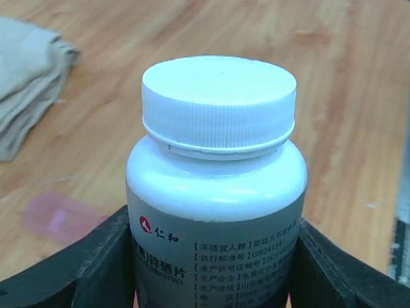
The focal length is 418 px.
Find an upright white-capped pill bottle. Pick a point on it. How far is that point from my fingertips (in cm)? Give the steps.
Where the fingertips would meet: at (215, 221), depth ≈ 14.9 cm
Upright white-capped pill bottle: at (216, 218), depth ≈ 9.5 cm
Ahead = object depth − fingertip depth = 9.5 − 14.9 = -5.4 cm
Right of the fingertips ≈ 0.1 cm
Down from the fingertips ≈ -0.7 cm
Distance = √(ahead² + right² + down²) = √((-5.4)² + 0.1² + (-0.7)²) = 5.4 cm
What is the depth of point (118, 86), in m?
0.369
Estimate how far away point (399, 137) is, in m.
0.364
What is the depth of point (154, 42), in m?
0.419
